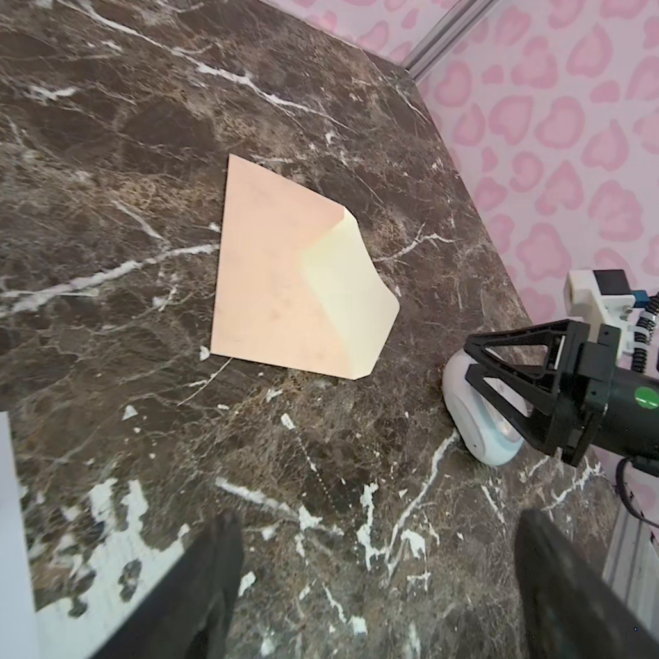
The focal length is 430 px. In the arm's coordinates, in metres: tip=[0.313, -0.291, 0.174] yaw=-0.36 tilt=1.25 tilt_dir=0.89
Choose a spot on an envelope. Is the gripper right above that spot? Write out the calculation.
Envelope: at (306, 308)
Where the gripper would land: (110, 593)
Offset right in the picture ≈ 0.075 m
Offset up in the picture ≈ 0.170 m
Picture right, in the arm's axes = (cos(yaw), sin(yaw)) = (cos(-0.36), sin(-0.36)) = (0.936, -0.352)
Picture up, in the arm's axes = (-sin(yaw), cos(yaw)) = (0.352, 0.936)
Move = offset right × picture right + offset up × picture up = 0.075 × (0.936, -0.352) + 0.170 × (0.352, 0.936) = (0.130, 0.133) m
Goal = tip + move = (0.313, -0.291) + (0.130, 0.133) = (0.443, -0.158) m
Length of the move = √(0.130² + 0.133²) = 0.186 m
Lined up (within 0.02 m)? 0.186 ≥ 0.02, so no
